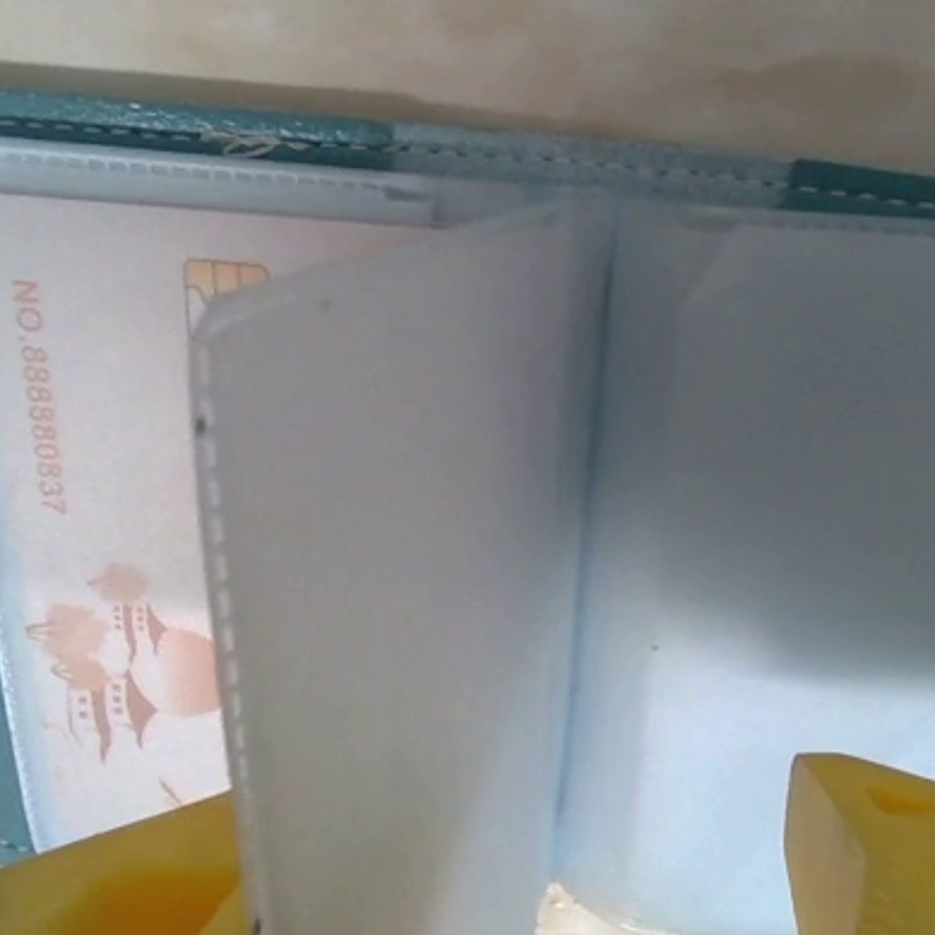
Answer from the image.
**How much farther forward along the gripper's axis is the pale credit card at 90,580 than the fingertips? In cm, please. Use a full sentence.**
The gripper's remaining advance to be level with the pale credit card at 90,580 is 2.3cm.

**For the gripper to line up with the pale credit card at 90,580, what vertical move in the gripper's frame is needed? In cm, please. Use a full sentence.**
The up/down offset of the pale credit card at 90,580 from the tool axis, in the gripper's own frame, is 1.0cm up.

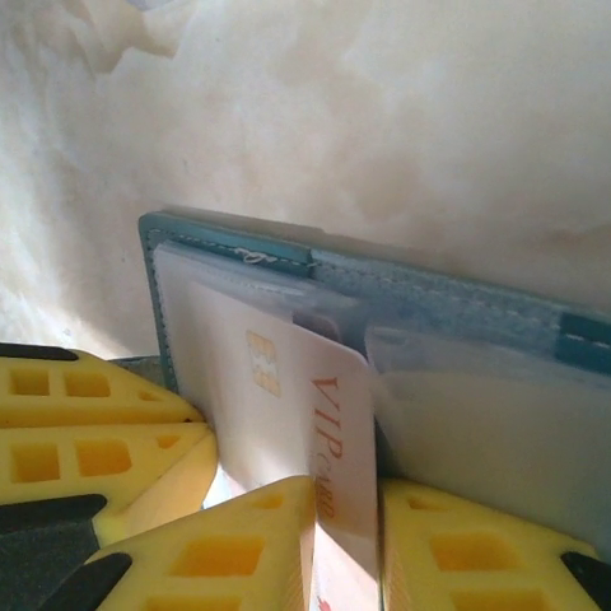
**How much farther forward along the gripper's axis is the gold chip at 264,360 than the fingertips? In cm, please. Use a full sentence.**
The gripper's remaining advance to be level with the gold chip at 264,360 is 1.2cm.

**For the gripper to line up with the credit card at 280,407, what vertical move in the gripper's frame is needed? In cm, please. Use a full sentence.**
The up/down offset of the credit card at 280,407 from the tool axis, in the gripper's own frame, is 1.5cm up.

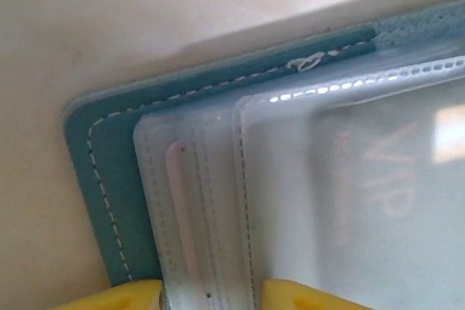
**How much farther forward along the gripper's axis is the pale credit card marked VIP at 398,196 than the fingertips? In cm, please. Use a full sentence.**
The gripper's remaining advance to be level with the pale credit card marked VIP at 398,196 is 0.7cm.

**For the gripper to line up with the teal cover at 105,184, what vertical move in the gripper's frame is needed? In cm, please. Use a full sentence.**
The up/down offset of the teal cover at 105,184 from the tool axis, in the gripper's own frame, is 2.9cm up.

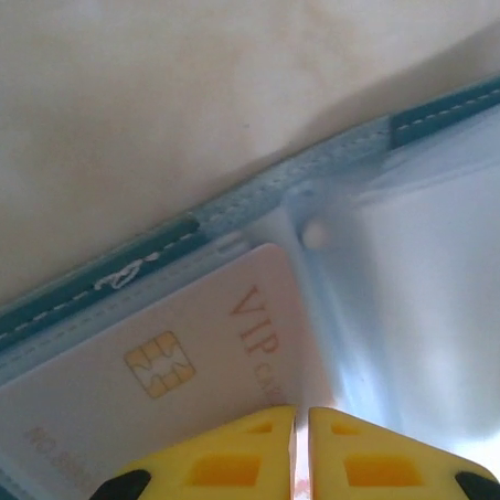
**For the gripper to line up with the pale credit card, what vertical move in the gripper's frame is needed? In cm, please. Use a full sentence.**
The up/down offset of the pale credit card from the tool axis, in the gripper's own frame, is 2.1cm up.

